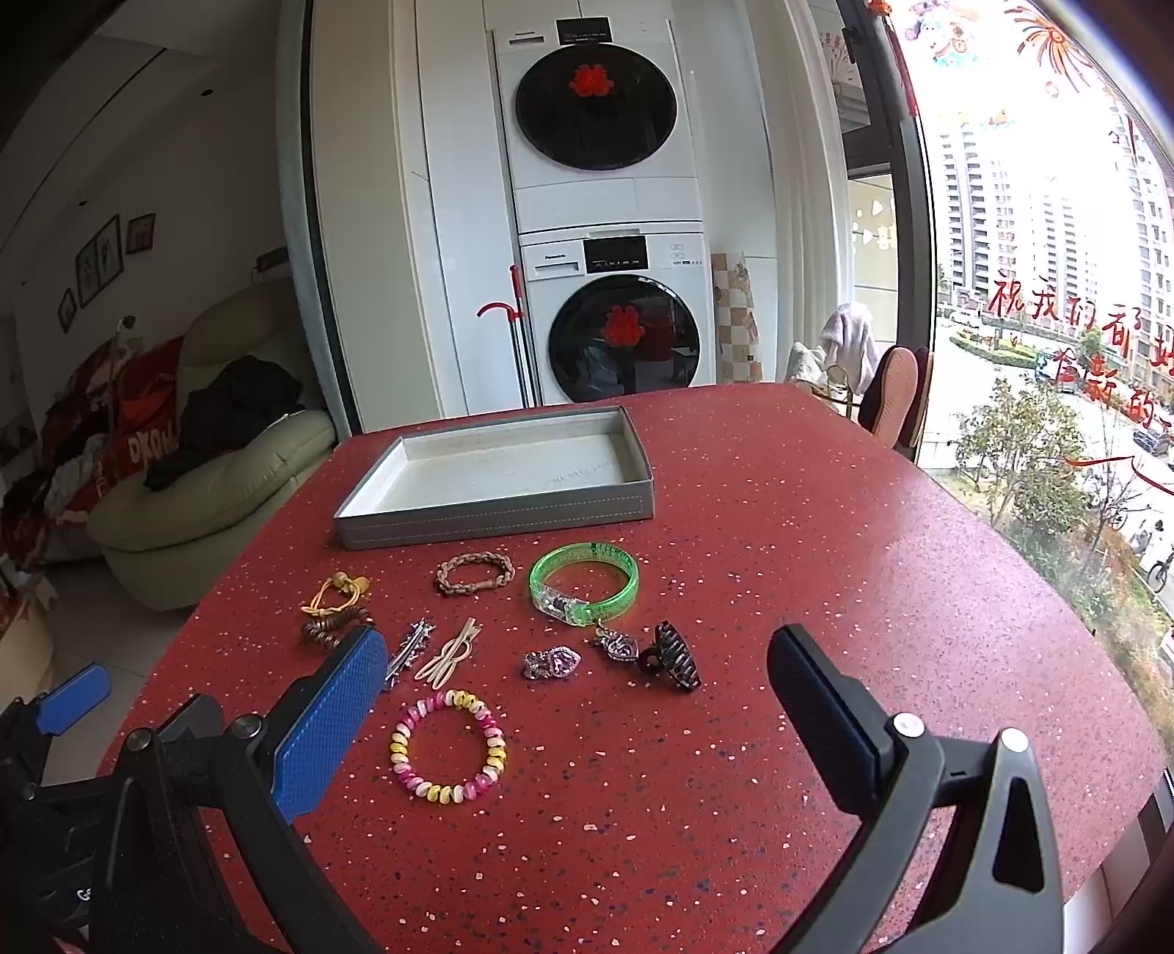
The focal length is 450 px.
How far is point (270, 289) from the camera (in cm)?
130.7
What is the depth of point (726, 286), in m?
1.35
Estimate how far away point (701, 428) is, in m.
0.55
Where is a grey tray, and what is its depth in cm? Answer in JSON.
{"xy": [577, 465], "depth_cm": 48.0}
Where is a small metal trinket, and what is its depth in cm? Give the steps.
Location: (548, 664)
Endpoints: (523, 664), (580, 661)
Span in pixels = √((580 − 523)² + (664 − 661)²) = 57 px
Actual span ≈ 3.2 cm
Depth = focal length × actual span / span in pixels = 450 × 3.2 / 57 = 25.3 cm
